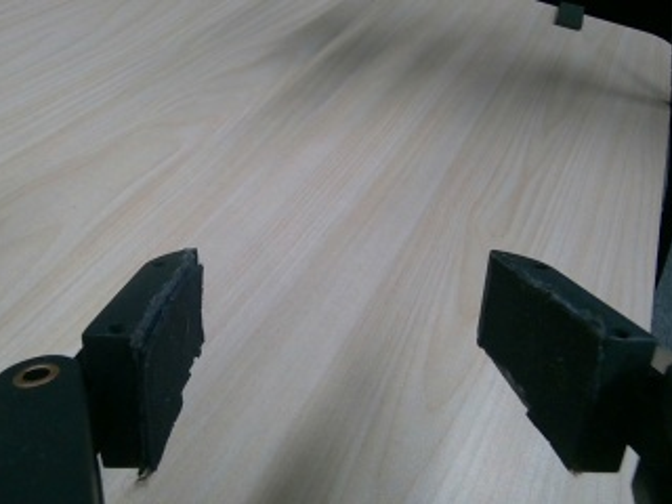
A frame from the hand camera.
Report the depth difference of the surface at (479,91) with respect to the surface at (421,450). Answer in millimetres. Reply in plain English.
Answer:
Depth difference is 151 millimetres.
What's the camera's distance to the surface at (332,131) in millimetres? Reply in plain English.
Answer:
It's 256 millimetres away.
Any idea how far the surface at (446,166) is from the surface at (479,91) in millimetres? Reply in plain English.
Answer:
roughly 88 millimetres
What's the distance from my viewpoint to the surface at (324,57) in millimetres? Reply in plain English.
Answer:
About 305 millimetres.
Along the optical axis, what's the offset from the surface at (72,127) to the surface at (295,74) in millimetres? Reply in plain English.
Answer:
Roughly 59 millimetres farther from the camera.
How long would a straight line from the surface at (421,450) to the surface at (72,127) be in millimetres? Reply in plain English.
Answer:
Approximately 227 millimetres.
